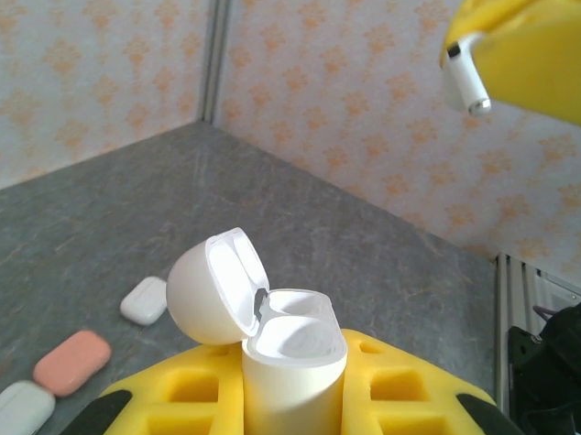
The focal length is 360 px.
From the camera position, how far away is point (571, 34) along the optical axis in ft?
0.301

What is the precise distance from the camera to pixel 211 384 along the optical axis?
0.225 feet

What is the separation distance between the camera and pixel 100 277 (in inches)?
17.02

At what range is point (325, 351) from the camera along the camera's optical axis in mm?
69

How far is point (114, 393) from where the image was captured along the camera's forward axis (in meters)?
0.061

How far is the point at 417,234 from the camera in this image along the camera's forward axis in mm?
692

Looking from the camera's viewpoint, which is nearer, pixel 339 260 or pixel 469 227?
pixel 339 260

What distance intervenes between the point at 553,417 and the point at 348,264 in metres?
0.310

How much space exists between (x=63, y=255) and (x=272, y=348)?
1.540ft

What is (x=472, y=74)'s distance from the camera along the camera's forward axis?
100 millimetres

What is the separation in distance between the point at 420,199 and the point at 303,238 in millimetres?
301

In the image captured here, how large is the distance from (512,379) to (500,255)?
313 millimetres

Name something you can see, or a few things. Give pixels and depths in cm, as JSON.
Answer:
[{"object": "pink case", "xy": [72, 362], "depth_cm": 32.9}]

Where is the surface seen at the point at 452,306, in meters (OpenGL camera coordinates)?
(0.250, -0.137, -0.555)

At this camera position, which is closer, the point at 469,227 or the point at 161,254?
the point at 161,254

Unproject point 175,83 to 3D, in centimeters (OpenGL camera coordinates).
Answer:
(-24.5, 28.5, -76.3)

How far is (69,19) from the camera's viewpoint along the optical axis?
512mm

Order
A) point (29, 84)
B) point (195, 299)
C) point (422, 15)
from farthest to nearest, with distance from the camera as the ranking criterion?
point (422, 15) → point (29, 84) → point (195, 299)
